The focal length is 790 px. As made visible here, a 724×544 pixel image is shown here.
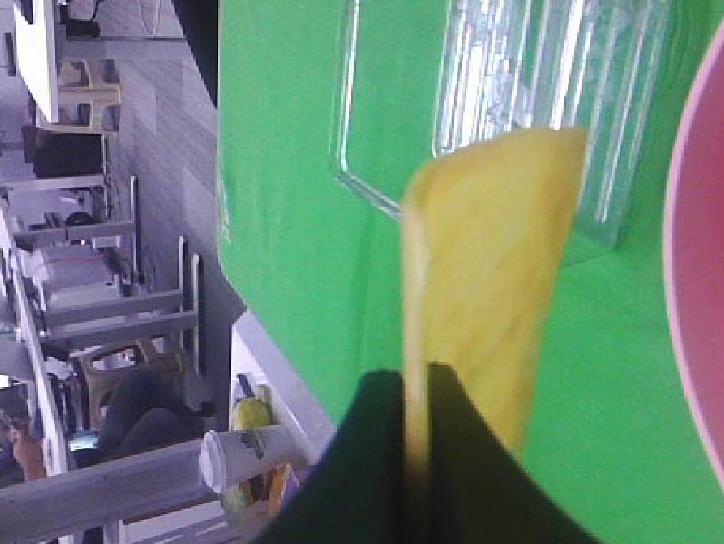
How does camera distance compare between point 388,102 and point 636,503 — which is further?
point 388,102

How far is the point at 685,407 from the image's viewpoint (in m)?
0.252

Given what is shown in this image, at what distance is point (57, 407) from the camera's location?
7.863ft

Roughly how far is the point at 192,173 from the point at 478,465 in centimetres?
328.3

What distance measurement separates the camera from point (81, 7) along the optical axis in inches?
74.62

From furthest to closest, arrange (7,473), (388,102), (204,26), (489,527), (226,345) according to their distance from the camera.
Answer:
1. (226,345)
2. (7,473)
3. (204,26)
4. (388,102)
5. (489,527)

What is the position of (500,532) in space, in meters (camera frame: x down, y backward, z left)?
(0.024, -0.076, -0.013)

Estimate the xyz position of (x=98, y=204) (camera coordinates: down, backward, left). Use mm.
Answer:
(-413, -4880, 1598)

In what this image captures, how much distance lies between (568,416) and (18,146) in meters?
4.841

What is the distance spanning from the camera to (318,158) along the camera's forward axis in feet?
1.585

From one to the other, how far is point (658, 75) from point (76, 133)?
4.782 meters

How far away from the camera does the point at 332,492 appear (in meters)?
0.085

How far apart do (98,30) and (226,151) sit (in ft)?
4.766

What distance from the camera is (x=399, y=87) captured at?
38.4cm

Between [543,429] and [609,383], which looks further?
[543,429]

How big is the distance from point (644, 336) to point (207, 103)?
2858 millimetres

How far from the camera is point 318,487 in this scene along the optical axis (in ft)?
0.284

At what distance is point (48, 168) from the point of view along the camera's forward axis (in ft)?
15.309

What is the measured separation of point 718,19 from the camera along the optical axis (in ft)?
0.737

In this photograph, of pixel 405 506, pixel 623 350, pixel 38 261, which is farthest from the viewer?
pixel 38 261

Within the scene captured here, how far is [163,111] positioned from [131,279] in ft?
4.097

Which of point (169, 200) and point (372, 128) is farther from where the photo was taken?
point (169, 200)

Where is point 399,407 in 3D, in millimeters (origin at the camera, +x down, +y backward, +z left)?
(18, -104, -5)
